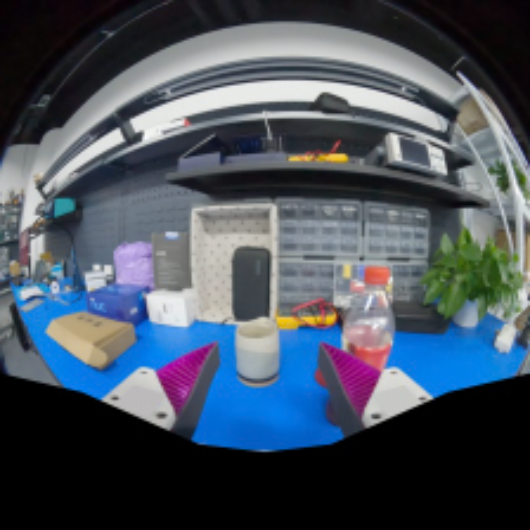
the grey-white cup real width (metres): 0.067
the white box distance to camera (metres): 0.558
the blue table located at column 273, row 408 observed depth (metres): 0.270
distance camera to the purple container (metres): 0.629
